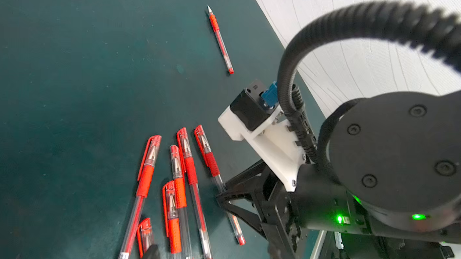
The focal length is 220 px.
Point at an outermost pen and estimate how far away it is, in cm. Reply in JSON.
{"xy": [212, 17], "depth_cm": 39.9}
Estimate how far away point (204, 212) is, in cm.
25.1
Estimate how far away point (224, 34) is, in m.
0.415
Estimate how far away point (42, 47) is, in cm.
20.7
